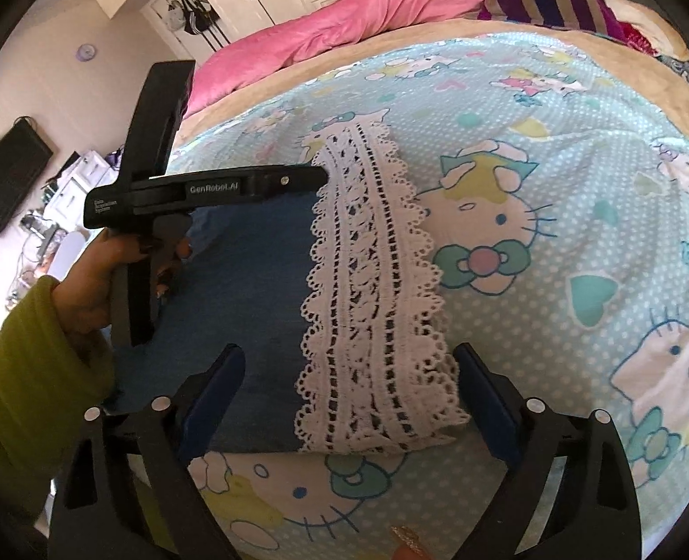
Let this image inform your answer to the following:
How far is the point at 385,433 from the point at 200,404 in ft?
0.196

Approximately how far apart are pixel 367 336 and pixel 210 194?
0.386ft

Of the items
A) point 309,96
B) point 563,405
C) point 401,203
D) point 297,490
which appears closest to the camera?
point 563,405

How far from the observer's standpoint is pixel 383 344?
0.097 m

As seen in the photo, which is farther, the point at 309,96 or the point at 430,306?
the point at 309,96

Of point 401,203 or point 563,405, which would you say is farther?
point 401,203

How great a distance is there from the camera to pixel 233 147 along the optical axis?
13.92 inches

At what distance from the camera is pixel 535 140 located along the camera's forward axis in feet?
0.449

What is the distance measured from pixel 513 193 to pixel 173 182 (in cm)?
19.3

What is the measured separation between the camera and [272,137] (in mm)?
303

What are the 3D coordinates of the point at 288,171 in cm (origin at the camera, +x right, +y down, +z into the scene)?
(-3.7, -7.2, 17.0)

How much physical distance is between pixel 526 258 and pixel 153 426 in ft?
0.504

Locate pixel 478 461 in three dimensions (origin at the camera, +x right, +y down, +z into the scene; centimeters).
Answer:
(4.8, 6.6, 7.4)

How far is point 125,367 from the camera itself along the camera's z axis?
7.02 inches

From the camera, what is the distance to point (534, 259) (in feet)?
0.339

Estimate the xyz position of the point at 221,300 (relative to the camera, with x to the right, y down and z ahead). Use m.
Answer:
(-0.080, 0.013, 0.165)

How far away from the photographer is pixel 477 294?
10.8cm

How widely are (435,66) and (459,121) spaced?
159 millimetres

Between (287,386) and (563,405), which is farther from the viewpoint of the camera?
(287,386)

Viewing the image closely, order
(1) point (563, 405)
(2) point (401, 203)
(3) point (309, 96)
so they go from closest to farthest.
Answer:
(1) point (563, 405)
(2) point (401, 203)
(3) point (309, 96)

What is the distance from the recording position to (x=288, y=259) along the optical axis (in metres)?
0.160

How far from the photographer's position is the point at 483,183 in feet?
0.451

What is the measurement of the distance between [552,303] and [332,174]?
162 mm
